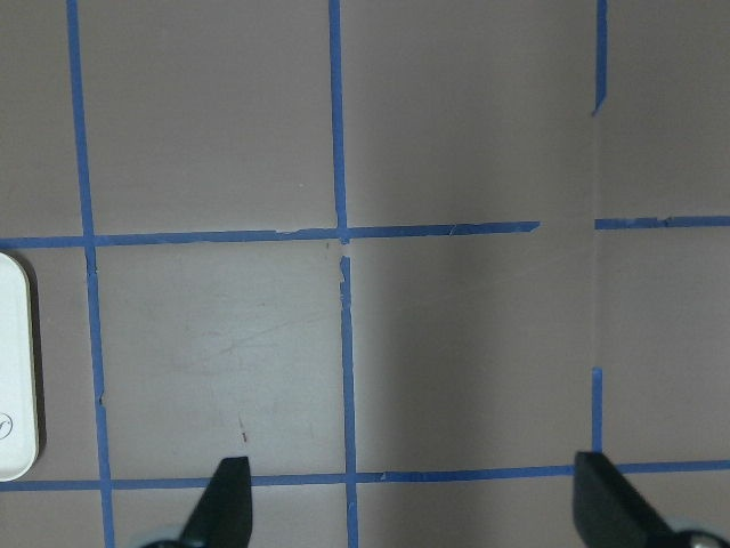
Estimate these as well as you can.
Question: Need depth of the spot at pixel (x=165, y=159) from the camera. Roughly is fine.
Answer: 49 cm

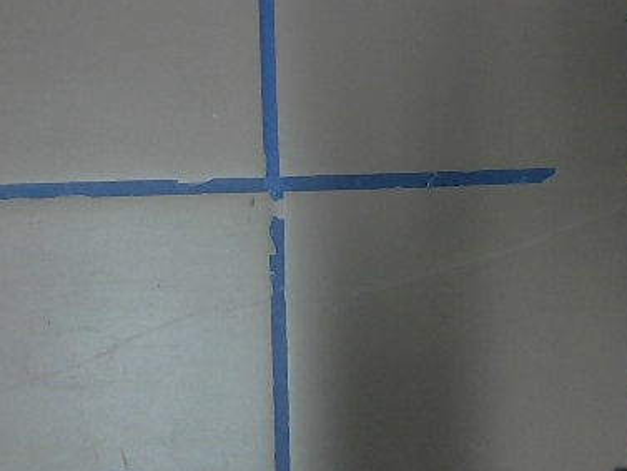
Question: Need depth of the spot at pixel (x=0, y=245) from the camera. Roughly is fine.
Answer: 51 cm

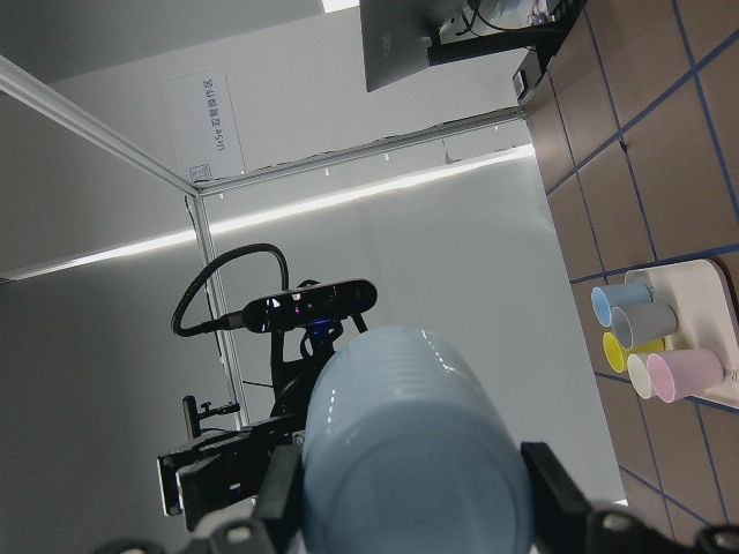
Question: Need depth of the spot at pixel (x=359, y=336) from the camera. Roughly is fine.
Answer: 20 cm

